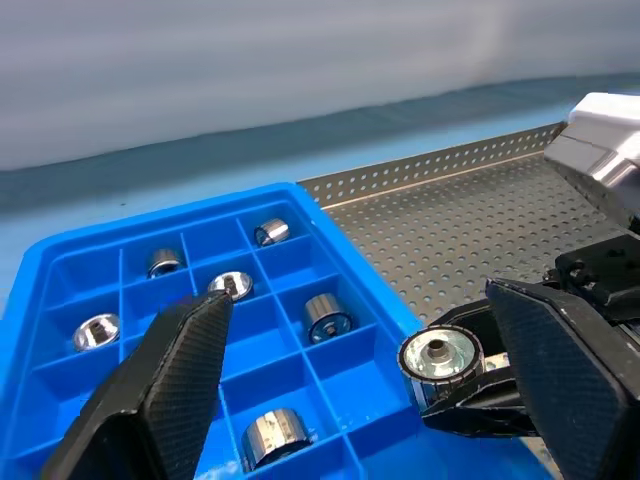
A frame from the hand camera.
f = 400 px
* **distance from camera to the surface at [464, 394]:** 150 millimetres.
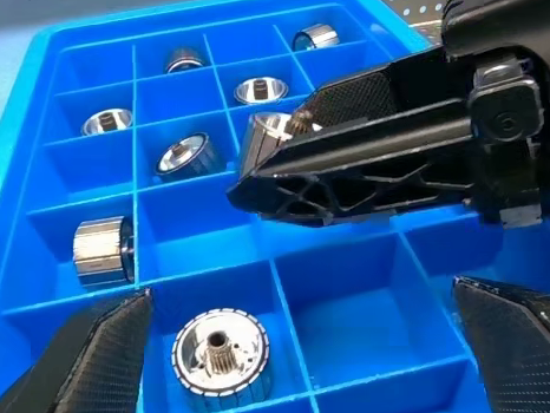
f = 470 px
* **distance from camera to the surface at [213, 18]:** 327 millimetres.
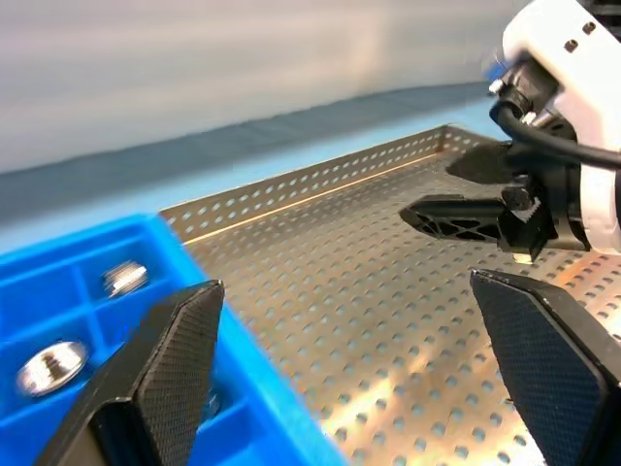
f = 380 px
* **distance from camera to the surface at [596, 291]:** 298 millimetres.
